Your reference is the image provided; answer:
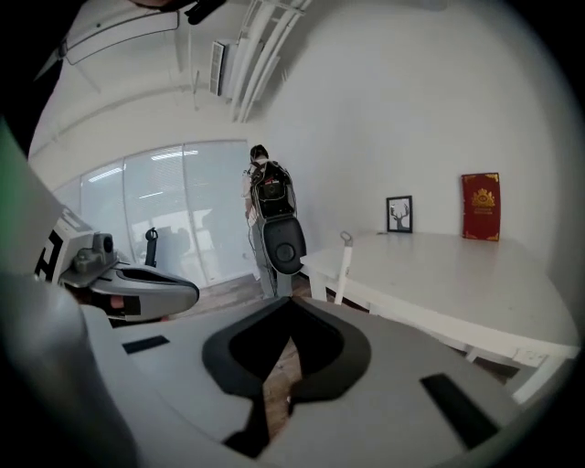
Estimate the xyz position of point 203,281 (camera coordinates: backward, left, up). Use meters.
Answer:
(-1.966, 1.460, -0.835)

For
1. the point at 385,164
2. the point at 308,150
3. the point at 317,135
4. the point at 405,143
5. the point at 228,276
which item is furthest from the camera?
the point at 228,276

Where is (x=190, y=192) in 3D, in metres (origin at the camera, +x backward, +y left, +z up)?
(-1.847, 1.601, 0.598)

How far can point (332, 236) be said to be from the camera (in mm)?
1204

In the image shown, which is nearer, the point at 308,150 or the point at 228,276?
the point at 308,150

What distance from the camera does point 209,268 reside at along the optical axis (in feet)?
6.637

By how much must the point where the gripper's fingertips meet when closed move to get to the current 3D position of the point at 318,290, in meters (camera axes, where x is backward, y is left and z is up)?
(-0.467, -0.122, -0.211)

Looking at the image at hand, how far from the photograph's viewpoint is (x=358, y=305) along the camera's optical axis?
3.461 ft

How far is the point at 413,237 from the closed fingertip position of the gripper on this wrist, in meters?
0.744

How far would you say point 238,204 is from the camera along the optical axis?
7.276 feet

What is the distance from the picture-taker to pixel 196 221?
75.62 inches

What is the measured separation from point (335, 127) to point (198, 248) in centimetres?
235.8

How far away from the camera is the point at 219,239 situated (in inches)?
82.60

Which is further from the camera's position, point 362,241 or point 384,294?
point 362,241

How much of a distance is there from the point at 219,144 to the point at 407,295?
2810 millimetres

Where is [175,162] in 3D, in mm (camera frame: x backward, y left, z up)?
(-1680, 1854, 1087)

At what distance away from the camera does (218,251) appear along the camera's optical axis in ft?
6.850

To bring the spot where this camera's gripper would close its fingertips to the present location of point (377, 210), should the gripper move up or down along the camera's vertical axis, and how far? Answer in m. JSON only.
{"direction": "up", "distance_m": 0.178}

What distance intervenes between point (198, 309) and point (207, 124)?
2.871 meters

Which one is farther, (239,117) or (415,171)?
(239,117)

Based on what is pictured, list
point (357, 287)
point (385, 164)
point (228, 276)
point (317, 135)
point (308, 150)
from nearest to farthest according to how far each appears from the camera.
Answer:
point (357, 287), point (385, 164), point (317, 135), point (308, 150), point (228, 276)

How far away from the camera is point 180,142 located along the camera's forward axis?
1.655 metres

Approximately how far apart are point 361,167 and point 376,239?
50.2cm

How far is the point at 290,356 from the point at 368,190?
125.3 cm

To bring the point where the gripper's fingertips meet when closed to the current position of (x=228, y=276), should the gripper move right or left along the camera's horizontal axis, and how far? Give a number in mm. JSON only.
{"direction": "left", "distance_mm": 1088}

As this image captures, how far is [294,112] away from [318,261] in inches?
64.43

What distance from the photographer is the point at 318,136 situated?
3.555 ft
